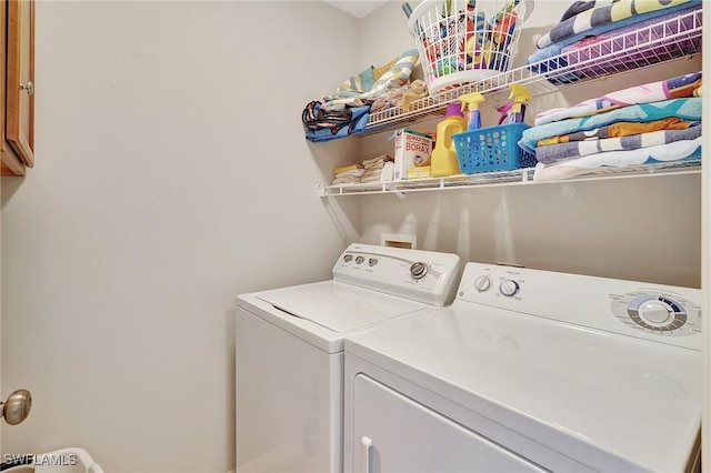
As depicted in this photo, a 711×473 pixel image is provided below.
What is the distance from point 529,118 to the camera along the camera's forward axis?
4.43ft

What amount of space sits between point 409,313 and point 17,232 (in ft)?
4.33

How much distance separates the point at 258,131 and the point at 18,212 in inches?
36.2

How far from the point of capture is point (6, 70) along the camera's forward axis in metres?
0.75

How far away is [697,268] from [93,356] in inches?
78.5

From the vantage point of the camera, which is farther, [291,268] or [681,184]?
[291,268]

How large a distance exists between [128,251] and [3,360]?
19.1 inches

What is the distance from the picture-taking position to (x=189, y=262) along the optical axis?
58.1 inches

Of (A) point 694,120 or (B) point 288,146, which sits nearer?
(A) point 694,120

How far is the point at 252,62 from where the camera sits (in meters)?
1.62

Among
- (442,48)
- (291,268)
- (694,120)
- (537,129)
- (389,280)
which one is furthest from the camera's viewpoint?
(291,268)

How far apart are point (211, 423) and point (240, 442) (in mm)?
172

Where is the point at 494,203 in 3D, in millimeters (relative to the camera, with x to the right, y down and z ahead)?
(582, -137, 1457)

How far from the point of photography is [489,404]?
25.4 inches

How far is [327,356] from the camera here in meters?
0.98

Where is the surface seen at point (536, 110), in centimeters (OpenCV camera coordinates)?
(68, -48, 132)

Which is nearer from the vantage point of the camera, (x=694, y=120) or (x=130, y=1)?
(x=694, y=120)

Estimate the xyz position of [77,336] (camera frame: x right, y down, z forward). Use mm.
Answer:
(-997, 360, 1249)

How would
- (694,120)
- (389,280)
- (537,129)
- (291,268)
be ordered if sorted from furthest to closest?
(291,268)
(389,280)
(537,129)
(694,120)

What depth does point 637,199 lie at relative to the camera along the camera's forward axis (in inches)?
43.5

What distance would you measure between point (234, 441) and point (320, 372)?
0.95 m

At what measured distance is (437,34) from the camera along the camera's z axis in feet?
4.03

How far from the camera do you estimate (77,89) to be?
1216 millimetres
